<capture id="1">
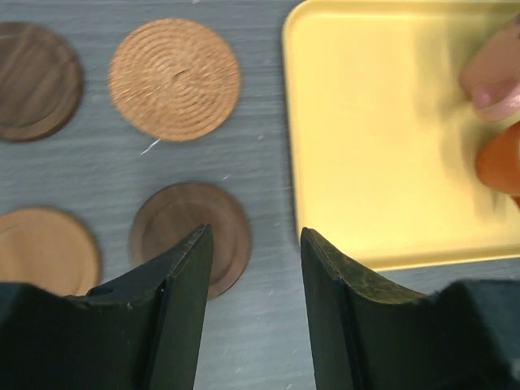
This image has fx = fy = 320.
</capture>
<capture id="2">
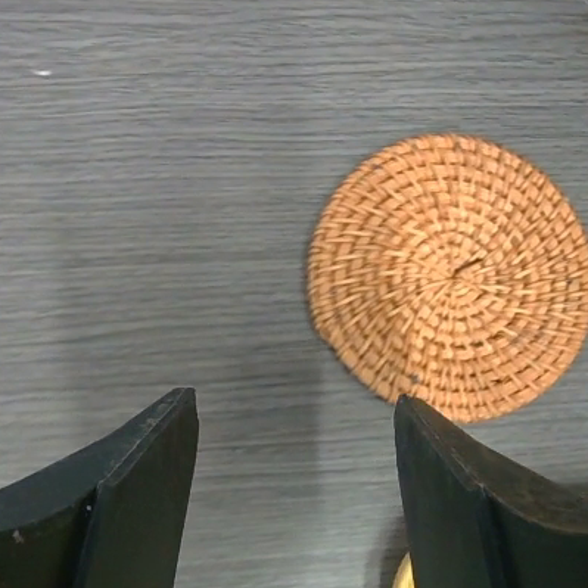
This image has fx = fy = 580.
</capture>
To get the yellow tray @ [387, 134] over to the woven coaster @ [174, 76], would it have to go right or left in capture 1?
left

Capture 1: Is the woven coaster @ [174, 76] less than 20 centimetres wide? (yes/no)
Yes

